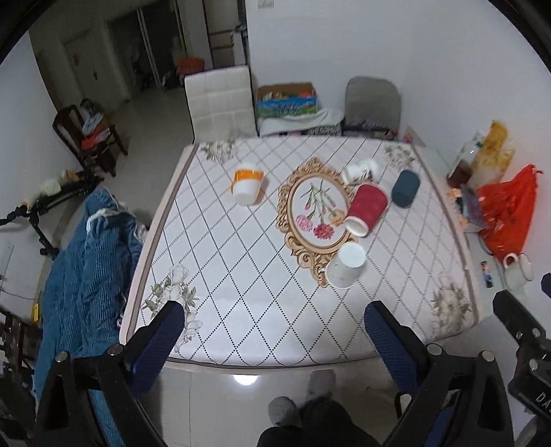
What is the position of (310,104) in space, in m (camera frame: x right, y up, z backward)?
(0.190, 0.655, -1.082)

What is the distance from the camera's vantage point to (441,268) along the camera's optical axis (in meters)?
0.423

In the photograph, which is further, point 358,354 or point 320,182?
point 320,182

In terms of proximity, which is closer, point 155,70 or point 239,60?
point 239,60

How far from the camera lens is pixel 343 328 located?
37.3 centimetres

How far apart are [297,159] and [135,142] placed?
247.7 centimetres

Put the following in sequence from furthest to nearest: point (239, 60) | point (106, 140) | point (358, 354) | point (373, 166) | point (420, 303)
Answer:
point (239, 60) → point (106, 140) → point (373, 166) → point (420, 303) → point (358, 354)

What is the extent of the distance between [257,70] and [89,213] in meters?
1.241

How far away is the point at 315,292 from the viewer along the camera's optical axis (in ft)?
1.382

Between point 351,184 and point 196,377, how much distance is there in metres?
1.083

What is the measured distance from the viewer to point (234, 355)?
13.81 inches

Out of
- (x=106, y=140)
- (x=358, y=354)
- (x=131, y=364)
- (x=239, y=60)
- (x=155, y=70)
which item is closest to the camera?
(x=131, y=364)

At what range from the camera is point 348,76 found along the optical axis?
1107 mm

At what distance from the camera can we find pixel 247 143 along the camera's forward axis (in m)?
0.717

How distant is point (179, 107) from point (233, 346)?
10.547ft

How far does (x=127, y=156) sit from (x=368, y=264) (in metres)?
2.591

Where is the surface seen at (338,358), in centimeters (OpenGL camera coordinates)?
(11.8, -24.6, -34.1)

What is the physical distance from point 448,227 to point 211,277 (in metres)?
0.639

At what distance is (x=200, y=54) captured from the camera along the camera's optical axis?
2.869 m

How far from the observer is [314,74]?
1127 mm

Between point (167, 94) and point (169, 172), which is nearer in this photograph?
point (169, 172)

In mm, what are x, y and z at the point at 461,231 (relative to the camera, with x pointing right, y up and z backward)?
(536, -12, -475)

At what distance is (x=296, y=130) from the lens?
117.1 cm
